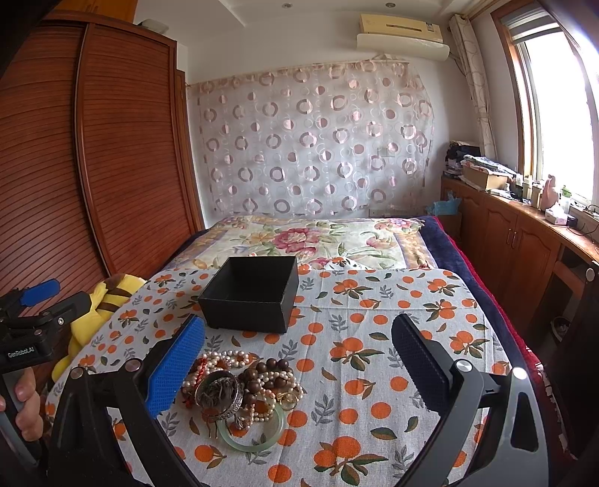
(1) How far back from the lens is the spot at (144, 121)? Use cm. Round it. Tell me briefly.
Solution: The spot at (144, 121) has a depth from the camera of 86 cm.
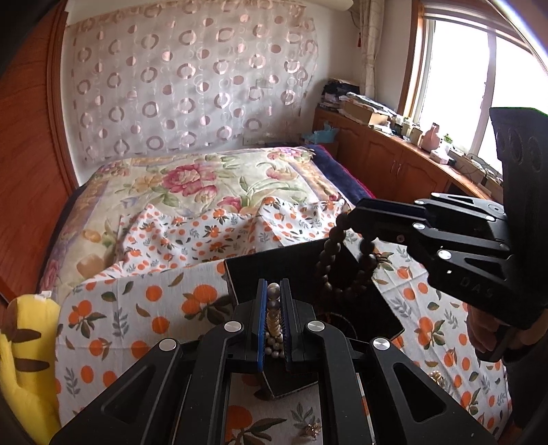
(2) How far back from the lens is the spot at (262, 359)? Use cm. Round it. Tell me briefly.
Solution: The spot at (262, 359) has a depth from the camera of 7 cm.
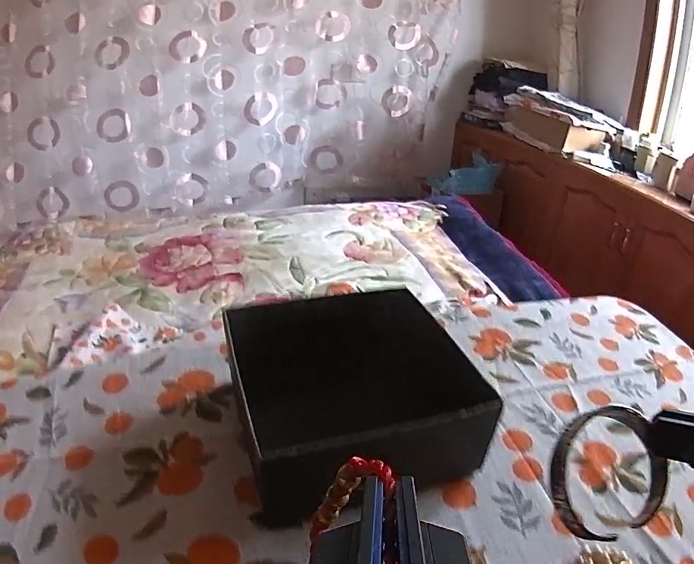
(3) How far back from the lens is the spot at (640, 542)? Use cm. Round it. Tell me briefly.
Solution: The spot at (640, 542) has a depth from the camera of 20 cm.
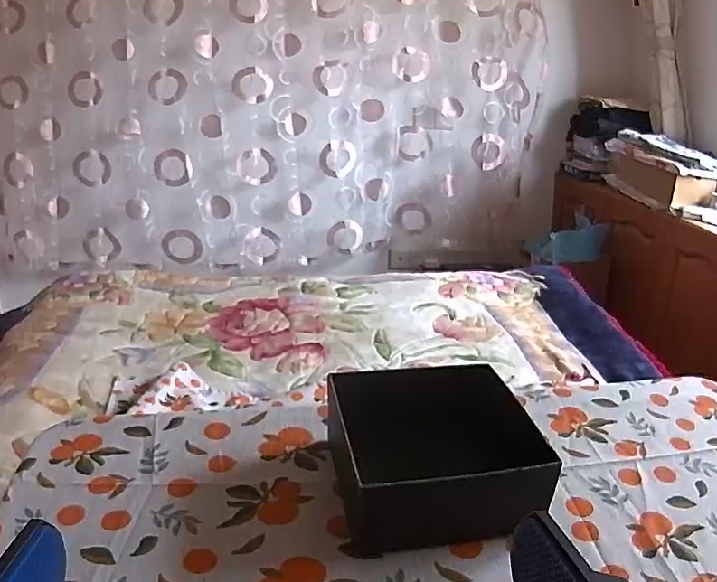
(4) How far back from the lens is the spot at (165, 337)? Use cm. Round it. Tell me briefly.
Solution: The spot at (165, 337) has a depth from the camera of 117 cm.
